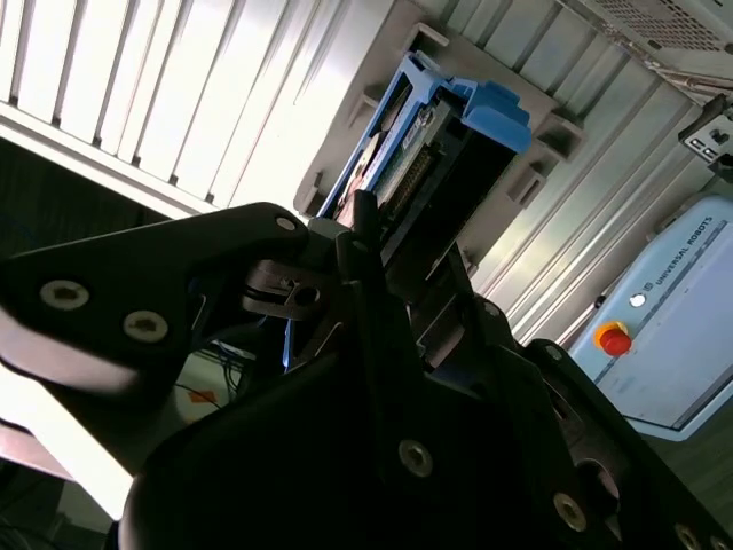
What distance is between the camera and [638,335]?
501 millimetres

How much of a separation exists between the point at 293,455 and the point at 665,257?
496 millimetres

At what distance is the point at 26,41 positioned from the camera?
1.325ft

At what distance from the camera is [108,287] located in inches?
2.87

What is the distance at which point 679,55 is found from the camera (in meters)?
0.319

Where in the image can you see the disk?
(441, 144)

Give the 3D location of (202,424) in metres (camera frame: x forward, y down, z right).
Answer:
(0.065, 0.022, -0.024)

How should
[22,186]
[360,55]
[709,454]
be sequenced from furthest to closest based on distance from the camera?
[709,454], [22,186], [360,55]

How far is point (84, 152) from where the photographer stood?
451mm

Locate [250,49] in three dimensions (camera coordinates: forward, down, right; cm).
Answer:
(40.4, -20.0, -10.3)

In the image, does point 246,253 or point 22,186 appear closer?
point 246,253

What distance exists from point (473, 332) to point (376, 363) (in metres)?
0.045

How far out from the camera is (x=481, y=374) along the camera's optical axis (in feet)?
0.340

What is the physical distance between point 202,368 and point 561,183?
1323 millimetres

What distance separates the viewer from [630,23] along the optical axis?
318 millimetres

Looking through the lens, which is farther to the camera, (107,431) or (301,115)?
(301,115)

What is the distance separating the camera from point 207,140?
445 mm

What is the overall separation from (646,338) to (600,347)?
5.4 cm
